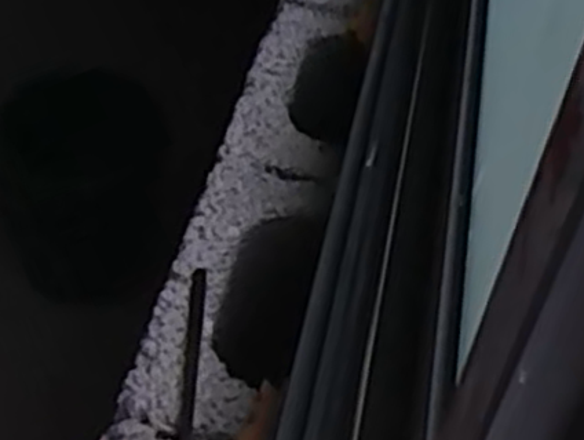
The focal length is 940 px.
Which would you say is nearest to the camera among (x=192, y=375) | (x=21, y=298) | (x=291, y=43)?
(x=192, y=375)

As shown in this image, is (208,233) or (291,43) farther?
(291,43)

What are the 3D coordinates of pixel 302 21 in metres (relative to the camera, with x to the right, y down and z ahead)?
(0.008, -0.145, 0.685)

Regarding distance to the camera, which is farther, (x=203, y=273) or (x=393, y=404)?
(x=203, y=273)

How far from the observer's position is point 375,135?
0.553m

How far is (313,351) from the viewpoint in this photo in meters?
0.429

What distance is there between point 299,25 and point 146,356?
0.309 m

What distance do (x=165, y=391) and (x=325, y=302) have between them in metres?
0.088

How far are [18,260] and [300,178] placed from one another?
1306 mm

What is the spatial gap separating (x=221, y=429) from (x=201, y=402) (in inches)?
0.67

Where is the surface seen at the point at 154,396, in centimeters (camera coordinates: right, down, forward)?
(-6.6, 8.5, 45.1)

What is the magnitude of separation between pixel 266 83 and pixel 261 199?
0.107 meters

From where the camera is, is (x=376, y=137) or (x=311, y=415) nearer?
(x=311, y=415)

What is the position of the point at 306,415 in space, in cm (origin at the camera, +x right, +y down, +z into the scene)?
(0.6, 8.4, 40.6)

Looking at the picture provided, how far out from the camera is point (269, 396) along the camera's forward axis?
451 mm

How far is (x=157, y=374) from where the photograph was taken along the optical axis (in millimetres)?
461

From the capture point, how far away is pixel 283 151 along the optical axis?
586 millimetres

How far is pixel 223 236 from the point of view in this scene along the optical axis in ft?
1.745

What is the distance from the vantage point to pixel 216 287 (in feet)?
1.656

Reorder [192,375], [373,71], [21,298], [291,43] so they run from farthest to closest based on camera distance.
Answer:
[21,298]
[291,43]
[373,71]
[192,375]

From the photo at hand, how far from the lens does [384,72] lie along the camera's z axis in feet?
1.946

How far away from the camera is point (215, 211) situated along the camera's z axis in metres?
0.544

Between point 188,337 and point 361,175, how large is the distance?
0.132 metres
